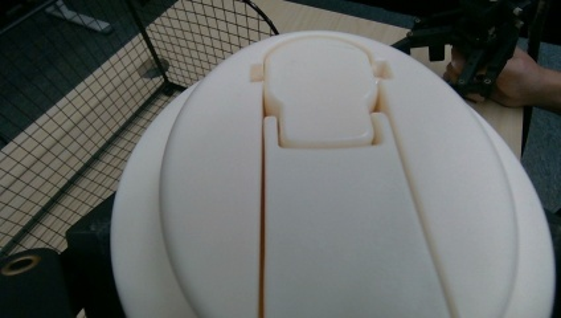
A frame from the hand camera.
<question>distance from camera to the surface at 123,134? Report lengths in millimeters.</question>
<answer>389 millimeters</answer>
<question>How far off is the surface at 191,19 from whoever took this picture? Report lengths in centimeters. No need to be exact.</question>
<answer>53 centimeters</answer>
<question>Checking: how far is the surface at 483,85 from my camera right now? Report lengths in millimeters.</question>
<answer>287 millimeters</answer>
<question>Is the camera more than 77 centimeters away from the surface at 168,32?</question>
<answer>no</answer>
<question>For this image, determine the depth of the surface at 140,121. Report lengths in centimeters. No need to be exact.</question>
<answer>40 centimeters</answer>
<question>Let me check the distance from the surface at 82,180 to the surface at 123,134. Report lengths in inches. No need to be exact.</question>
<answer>3 inches</answer>
